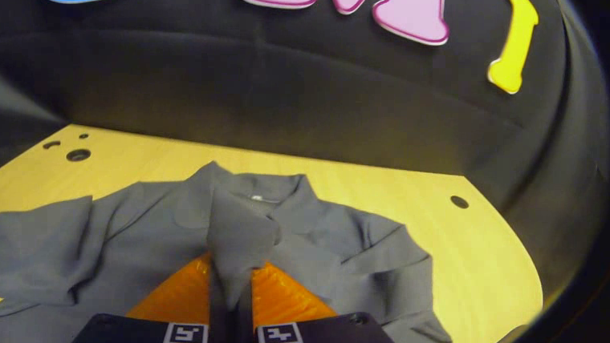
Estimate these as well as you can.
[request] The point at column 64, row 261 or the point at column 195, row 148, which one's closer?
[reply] point at column 64, row 261
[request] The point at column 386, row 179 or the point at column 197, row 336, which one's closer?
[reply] point at column 197, row 336
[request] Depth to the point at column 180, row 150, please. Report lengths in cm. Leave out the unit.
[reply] 48.0
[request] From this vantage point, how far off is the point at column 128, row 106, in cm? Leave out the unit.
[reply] 40.8
